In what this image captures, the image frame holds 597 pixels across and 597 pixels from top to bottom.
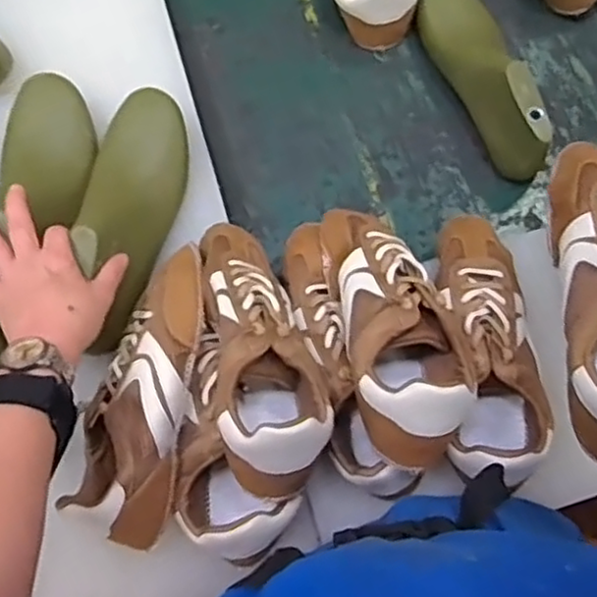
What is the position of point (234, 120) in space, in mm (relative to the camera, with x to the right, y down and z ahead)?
(-69, -193, 733)

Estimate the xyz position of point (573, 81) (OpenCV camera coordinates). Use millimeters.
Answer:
(308, -242, 749)

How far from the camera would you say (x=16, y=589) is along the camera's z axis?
1.264 feet

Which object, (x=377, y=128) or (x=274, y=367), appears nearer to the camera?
(x=274, y=367)

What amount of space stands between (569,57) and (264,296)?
0.474 metres

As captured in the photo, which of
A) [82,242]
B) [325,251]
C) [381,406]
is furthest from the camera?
[325,251]

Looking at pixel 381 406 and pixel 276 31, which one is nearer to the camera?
pixel 381 406

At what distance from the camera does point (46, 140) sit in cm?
62.1

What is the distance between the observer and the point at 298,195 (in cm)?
70.6

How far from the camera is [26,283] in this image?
1.699 feet

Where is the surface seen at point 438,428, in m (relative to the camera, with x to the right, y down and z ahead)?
(0.100, 0.092, 0.488)

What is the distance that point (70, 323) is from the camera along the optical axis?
0.506 metres

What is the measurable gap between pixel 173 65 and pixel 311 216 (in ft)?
0.686

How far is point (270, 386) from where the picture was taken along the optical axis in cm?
56.8

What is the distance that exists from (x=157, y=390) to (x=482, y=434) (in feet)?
0.916

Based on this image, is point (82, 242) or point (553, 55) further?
point (553, 55)

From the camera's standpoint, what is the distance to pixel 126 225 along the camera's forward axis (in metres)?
0.581

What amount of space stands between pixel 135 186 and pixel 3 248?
12.0 centimetres

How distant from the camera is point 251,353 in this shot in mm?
503

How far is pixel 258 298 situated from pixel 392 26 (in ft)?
1.233

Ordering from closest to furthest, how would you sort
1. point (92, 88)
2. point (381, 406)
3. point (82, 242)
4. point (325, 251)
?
point (381, 406) < point (82, 242) < point (325, 251) < point (92, 88)

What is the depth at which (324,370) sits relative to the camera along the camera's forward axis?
55.6cm

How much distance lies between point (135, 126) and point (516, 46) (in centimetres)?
43.2
